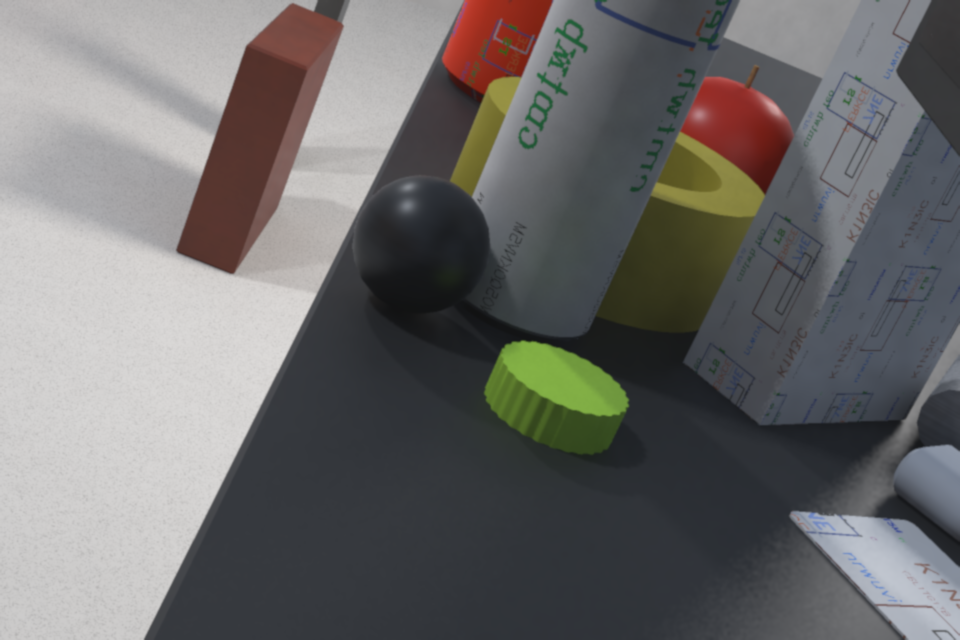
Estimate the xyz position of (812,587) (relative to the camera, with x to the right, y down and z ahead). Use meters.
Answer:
(0.091, 0.074, 0.441)

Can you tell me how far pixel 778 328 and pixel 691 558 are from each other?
4.80 inches

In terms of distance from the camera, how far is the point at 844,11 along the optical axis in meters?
4.598

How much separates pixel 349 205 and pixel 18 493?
114.4 centimetres

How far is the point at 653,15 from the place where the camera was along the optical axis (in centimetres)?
47.5

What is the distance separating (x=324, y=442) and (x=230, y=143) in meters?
1.766

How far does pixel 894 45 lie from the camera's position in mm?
497

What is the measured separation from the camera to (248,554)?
351mm

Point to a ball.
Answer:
(421,244)

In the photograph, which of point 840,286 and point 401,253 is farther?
point 840,286

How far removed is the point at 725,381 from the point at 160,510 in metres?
1.170

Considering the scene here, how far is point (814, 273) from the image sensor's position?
1.694ft

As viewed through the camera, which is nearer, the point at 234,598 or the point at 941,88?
the point at 234,598

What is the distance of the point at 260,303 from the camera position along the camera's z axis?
2155mm

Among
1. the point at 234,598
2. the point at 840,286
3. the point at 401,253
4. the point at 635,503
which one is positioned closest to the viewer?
the point at 234,598

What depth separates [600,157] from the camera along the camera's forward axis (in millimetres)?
492

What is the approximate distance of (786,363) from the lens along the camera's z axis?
20.62 inches

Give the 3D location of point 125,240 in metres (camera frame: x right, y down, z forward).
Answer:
(-0.479, -0.107, 2.168)
